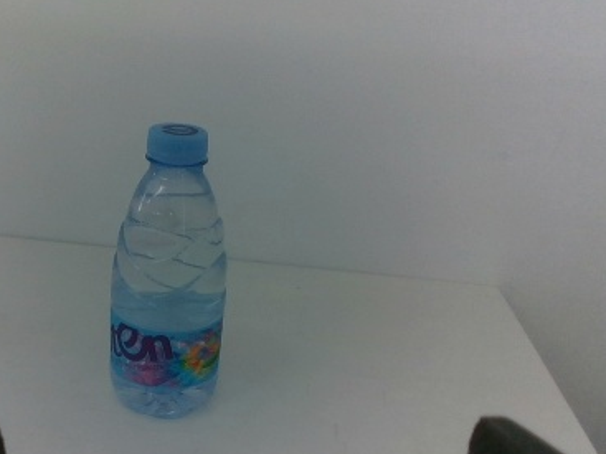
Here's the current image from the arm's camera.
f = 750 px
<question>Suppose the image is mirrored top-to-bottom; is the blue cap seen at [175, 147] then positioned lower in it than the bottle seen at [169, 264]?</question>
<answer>yes</answer>
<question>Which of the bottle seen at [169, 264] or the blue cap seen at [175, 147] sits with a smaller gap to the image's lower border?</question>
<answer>the bottle</answer>
